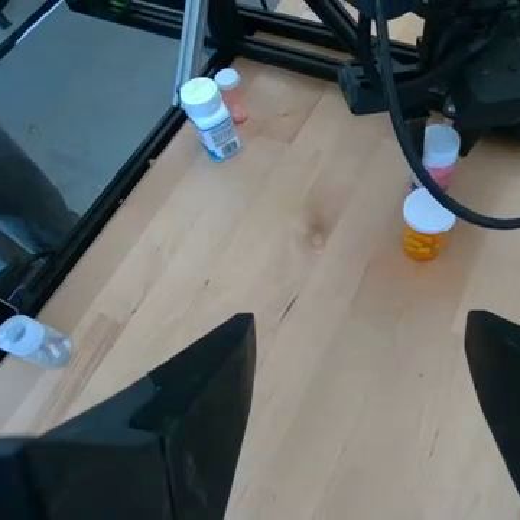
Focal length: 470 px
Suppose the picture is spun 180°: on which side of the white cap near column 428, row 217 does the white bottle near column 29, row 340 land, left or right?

Right

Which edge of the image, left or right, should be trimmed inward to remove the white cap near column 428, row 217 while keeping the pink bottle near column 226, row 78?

Right

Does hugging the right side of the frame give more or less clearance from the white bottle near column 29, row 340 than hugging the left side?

More

